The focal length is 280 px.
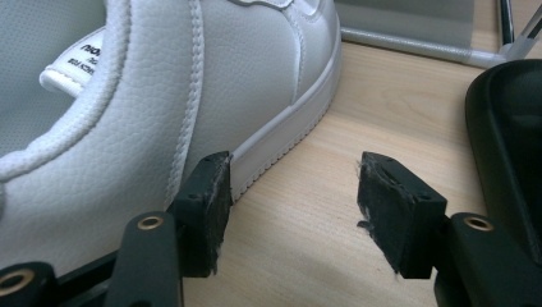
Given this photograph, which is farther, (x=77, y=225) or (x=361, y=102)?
(x=361, y=102)

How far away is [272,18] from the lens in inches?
5.12

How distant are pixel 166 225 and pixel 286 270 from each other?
0.251 ft

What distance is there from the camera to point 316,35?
0.16m

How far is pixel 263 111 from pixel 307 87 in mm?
39

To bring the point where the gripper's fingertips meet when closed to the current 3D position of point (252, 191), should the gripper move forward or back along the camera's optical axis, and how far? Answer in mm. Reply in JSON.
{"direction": "forward", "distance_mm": 37}

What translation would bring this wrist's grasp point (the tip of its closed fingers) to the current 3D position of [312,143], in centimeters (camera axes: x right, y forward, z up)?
(1.7, 5.7, 1.2)

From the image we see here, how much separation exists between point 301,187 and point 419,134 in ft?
0.28

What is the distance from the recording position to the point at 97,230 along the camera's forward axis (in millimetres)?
75

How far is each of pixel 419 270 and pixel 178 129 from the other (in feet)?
0.26

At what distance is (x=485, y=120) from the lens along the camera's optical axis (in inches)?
5.87

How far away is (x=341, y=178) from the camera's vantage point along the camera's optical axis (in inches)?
5.99

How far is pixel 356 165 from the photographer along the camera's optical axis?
0.16 metres

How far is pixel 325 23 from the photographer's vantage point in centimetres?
17.1

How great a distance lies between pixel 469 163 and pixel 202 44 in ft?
0.51

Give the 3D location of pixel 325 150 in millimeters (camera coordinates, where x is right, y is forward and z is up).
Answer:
(33, 166, 2)

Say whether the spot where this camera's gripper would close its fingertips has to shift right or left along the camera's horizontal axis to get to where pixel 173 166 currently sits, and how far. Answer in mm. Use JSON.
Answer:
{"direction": "left", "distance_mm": 39}

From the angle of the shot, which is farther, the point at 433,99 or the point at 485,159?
the point at 433,99

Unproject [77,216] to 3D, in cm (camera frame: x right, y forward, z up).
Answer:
(-4.8, 6.8, -1.6)

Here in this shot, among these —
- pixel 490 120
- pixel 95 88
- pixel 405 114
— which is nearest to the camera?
pixel 95 88

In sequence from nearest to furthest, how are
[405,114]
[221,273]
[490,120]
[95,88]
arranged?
[95,88] → [221,273] → [490,120] → [405,114]

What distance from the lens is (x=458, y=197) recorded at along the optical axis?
0.14 m

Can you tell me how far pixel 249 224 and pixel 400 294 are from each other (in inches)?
2.82

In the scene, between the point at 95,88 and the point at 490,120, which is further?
the point at 490,120

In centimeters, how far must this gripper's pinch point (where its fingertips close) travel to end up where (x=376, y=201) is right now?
3.6

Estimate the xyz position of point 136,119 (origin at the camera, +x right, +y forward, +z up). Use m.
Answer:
(-0.036, 0.074, 0.009)

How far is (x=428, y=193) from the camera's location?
0.229ft
